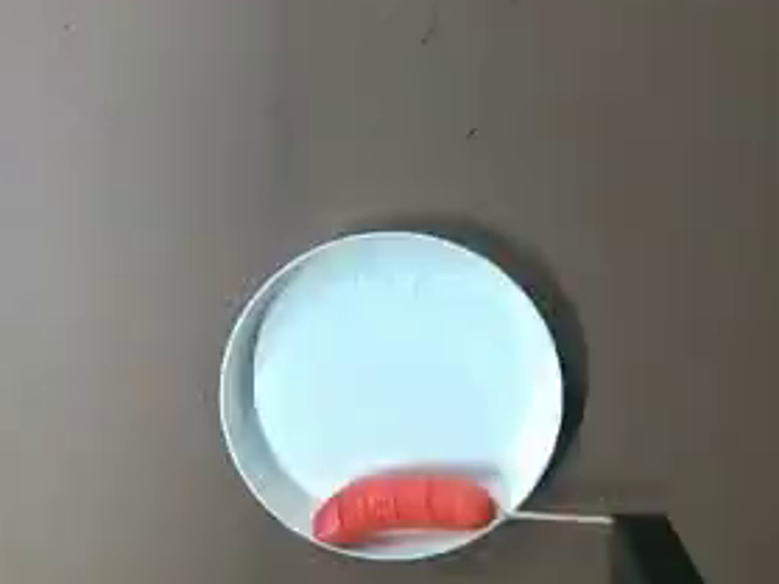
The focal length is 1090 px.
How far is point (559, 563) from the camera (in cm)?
60.5
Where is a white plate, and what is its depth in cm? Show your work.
Location: (389, 350)
Edges: (221, 400), (557, 357)
Apparent size = sqrt((557 - 221)^2 + (400 - 357)^2) = 339 px
Real size ≈ 18.3 cm
Distance = focal length * real size / apparent size = 1090 * 18.3 / 339 = 58.8 cm
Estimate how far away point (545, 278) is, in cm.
58.6
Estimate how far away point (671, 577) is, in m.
0.119
